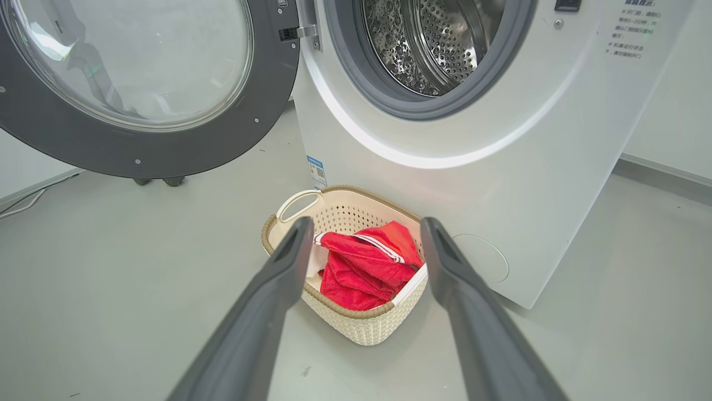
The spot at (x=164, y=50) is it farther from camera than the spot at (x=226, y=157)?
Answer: No
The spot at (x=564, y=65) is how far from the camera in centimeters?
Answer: Somewhere near 27 centimeters.
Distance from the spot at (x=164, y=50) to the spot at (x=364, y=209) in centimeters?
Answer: Just about 39 centimeters.
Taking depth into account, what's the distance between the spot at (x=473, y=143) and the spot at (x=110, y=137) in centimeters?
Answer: Looks like 51 centimeters.
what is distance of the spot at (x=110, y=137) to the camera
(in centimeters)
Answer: Looks like 37 centimeters.
